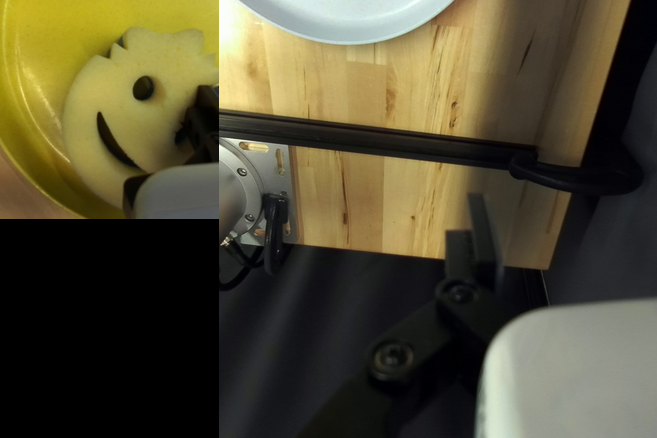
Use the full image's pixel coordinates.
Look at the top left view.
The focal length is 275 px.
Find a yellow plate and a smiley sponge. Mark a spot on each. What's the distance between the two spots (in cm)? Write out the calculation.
Yellow plate: at (72, 4), depth ≈ 17.6 cm
Smiley sponge: at (129, 123), depth ≈ 15.4 cm
Offset across the image ≈ 8.3 cm
Depth offset = 17.6 − 15.4 = 2.2 cm
Total distance = √(offset across the image² + depth offset²) = √(8.3² + 2.2²) = 8.6 cm
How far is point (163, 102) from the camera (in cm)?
15.2
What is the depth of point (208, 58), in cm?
14.9
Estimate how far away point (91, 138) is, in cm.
15.5
